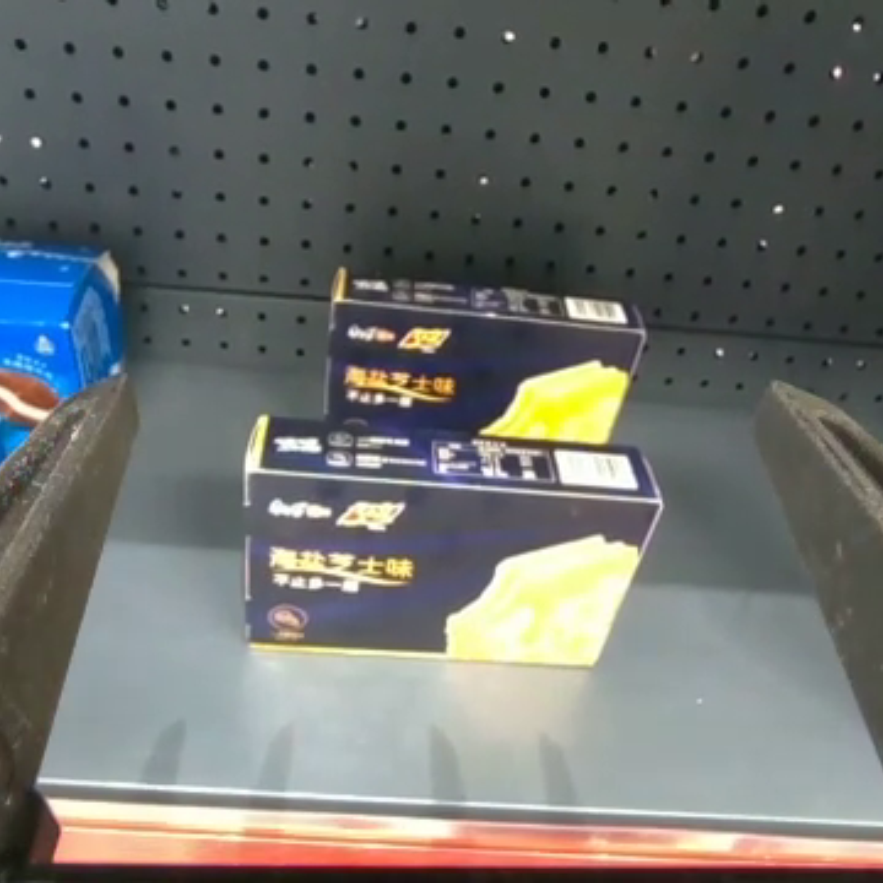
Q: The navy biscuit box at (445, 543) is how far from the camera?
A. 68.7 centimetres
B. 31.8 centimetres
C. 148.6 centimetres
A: B. 31.8 centimetres
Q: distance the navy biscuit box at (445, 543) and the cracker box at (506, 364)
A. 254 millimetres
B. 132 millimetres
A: B. 132 millimetres
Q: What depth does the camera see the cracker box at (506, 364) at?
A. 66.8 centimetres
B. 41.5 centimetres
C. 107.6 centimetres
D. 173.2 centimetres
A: B. 41.5 centimetres
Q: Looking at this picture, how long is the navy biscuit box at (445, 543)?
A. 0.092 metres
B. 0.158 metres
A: B. 0.158 metres
